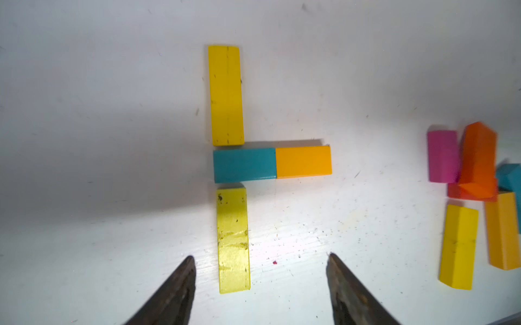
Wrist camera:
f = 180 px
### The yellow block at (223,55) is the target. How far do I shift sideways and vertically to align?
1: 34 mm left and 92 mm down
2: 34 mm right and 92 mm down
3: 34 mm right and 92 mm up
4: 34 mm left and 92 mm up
4

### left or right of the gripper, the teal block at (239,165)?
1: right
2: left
2

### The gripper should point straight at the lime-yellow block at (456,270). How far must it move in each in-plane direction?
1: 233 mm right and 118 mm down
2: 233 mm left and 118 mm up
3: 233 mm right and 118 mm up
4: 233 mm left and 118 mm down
1

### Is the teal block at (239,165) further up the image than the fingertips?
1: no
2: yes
2

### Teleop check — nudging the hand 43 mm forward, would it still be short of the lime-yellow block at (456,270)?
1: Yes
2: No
1

